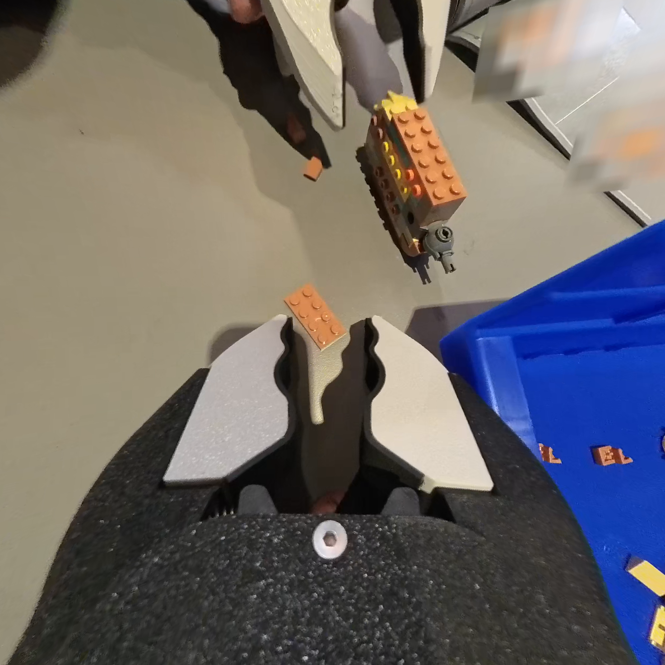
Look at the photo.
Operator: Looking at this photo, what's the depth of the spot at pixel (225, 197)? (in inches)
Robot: About 6.4 in from the camera.
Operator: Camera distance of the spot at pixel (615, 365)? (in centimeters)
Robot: Looks like 15.3 cm.
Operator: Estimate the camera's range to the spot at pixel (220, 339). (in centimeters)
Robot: 14.4 cm, roughly.
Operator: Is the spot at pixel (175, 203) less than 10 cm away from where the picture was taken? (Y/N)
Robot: N
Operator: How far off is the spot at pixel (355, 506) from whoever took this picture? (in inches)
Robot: Its depth is about 5.1 in.
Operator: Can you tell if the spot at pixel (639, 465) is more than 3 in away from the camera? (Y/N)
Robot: Y
